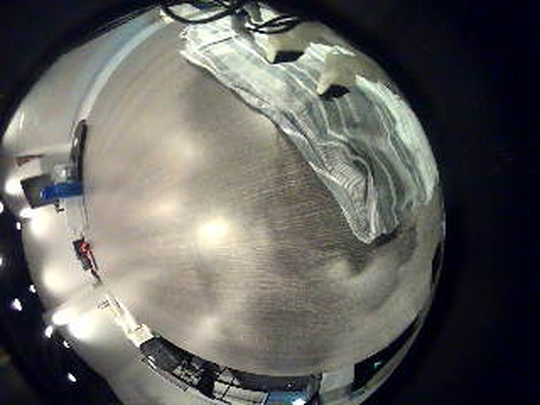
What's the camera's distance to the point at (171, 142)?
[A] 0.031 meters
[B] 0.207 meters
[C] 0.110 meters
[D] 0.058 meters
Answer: C
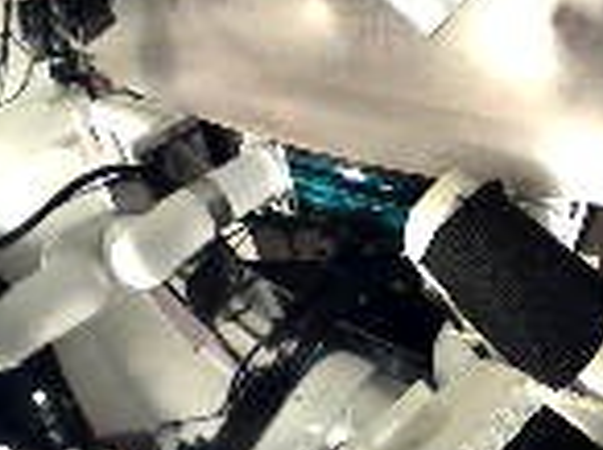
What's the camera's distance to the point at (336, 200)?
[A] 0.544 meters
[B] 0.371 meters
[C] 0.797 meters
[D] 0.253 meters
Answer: A
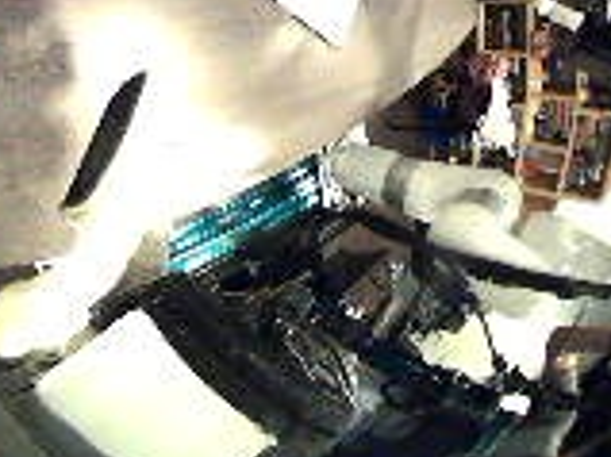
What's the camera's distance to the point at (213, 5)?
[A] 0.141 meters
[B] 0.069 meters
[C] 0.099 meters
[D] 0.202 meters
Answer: D
